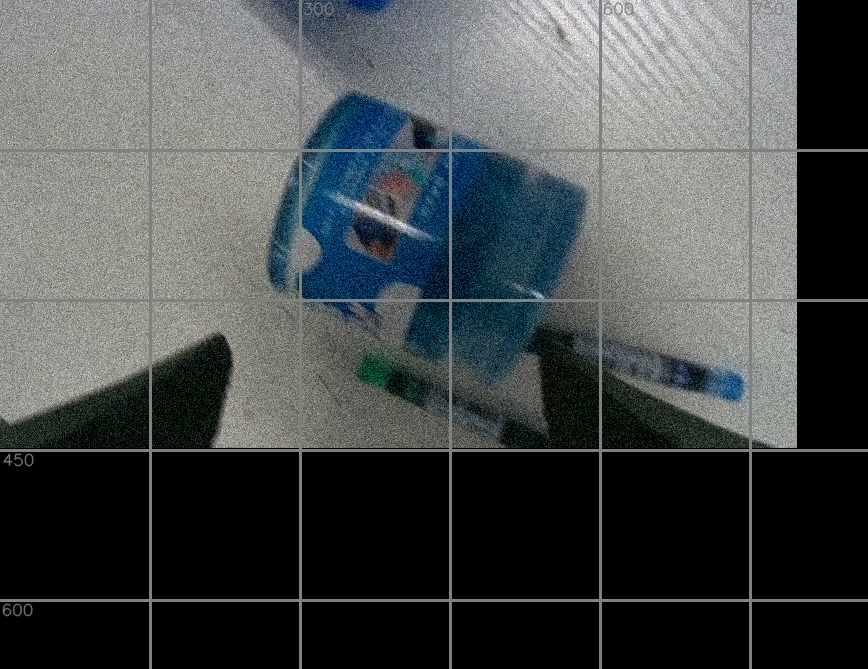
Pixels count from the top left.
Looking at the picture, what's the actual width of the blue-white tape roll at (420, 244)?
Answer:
70 mm.
